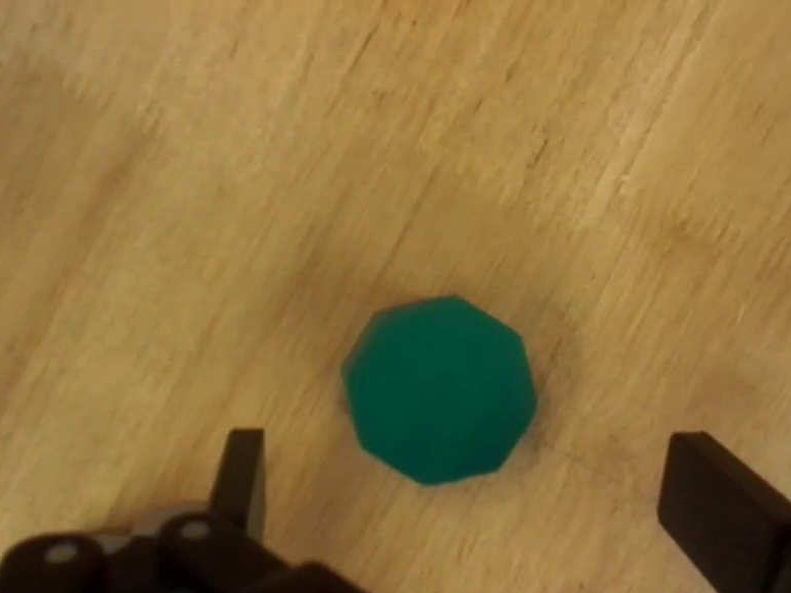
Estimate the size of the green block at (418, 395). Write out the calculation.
Physical size ≈ 4.2 cm
Edges: (352, 412), (529, 368)
Size in pixels = √((529 - 352)² + (412 - 368)²) = 182 px
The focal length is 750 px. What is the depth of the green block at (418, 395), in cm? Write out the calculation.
Distance from the camera = focal length × physical size / size in pixels = 750 × 4.2 / 182 = 17.3 cm
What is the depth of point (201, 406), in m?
0.19
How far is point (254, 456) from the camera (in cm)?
14.1
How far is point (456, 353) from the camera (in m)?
0.17
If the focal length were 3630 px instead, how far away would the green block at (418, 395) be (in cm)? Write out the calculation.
Distance from the camera = focal length × physical size / size in pixels = 3630 × 4.2 / 182 = 83.8 cm
